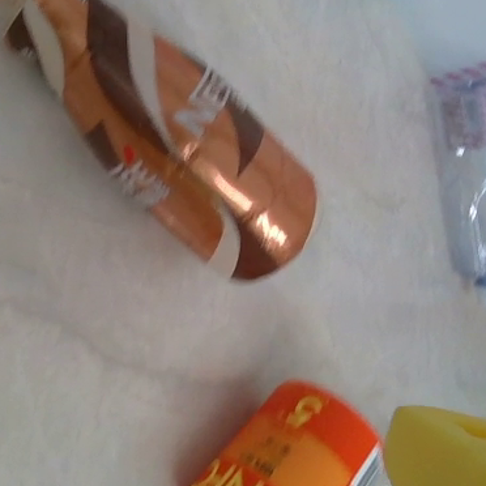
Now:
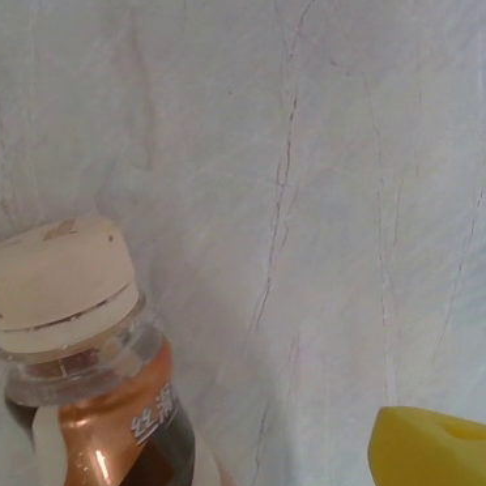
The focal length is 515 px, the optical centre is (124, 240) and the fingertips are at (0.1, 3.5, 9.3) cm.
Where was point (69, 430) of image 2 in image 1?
[42, 6]
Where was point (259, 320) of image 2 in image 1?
out of view
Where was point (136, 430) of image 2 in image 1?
out of view
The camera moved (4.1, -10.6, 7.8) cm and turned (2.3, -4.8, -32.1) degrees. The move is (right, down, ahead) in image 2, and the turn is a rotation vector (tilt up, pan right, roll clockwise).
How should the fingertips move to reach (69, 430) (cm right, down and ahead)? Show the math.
Same point in image 1: (42, 6)
Lens distortion: small
With the camera's turn undone = (42, 6) rotated by (-2.3, 4.8, 32.1) degrees = (213, 33)
Shift in y = 33 - 430 = -397 px
Pixels from centre = 33 - 240 = -207 px
Depth = (focal length * move down - pixels from centre * move ahead) / shift = (515 * (-10.6) - (-207) * 7.8) / (-397) = (-5459 - (-1614.6)) / (-397) = -3844.4 / (-397) = 9.7 cm
Right of the camera = (x - centre x) * depth / focal length = (69 - 124) * 9.7 / 515 = -1.0 cm
Down from the camera = (y - centre y) * depth / focal length = (430 - 240) * 9.7 / 515 = 3.6 cm
From the fingertips = (right, down, depth) - fingertips = (-1.0, 3.6, 9.7) - (0.1, 3.5, 9.3) = (-1.1, 0.1, 0.4) cm
Between the fingers? yes
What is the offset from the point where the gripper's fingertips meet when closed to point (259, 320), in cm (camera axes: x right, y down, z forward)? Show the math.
Same point in image 1: out of view, so can't triangulate
Estimated depth ~ 16.4 cm
Right of the camera = (x - centre x) * depth / focal length = (259 - 124) * 16.4 / 515 = 4.3 cm
Down from the camera = (y - centre y) * depth / focal length = (320 - 240) * 16.4 / 515 = 2.5 cm
From the fingertips = (right, down, depth) - fingertips = (4.3, 2.5, 16.4) - (0.1, 3.5, 9.3) = (4.2, -1.0, 7.1) cm
Between the fingers? no
